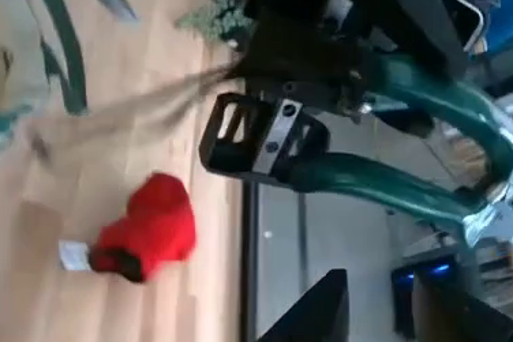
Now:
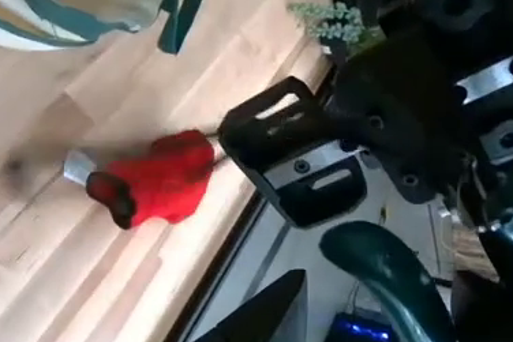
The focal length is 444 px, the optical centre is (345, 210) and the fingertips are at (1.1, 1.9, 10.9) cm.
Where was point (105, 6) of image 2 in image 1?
[2, 100]
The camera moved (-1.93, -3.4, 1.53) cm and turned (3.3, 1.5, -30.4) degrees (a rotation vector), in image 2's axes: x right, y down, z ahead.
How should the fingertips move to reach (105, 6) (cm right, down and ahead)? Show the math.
Same point in image 1: (2, 100)
Lens distortion: small
Without the rotation = (2, 100) rotated by (-3.3, -1.5, 30.4) degrees = (89, -36)
Parallax in y = -36 - 6 = -42 px
Pixels from centre = -36 - 210 = -246 px
Depth = (focal length × move down - pixels from centre × move ahead) / parallax = (444 × (-3.4) - (-246) × 1.53) / (-42) = (-1509.6 - (-376.38)) / (-42) = -1133.22 / (-42) = 27.0 cm
Right of the camera ≈ -14.8 cm
Down from the camera ≈ -12.6 cm
From the fingertips = (right, down, depth) - fingertips = (-14.8, -12.6, 27.0) - (1.1, 1.9, 10.9) = (-15.9, -14.5, 16.1) cm
Would the fingertips close on that exact spot? no
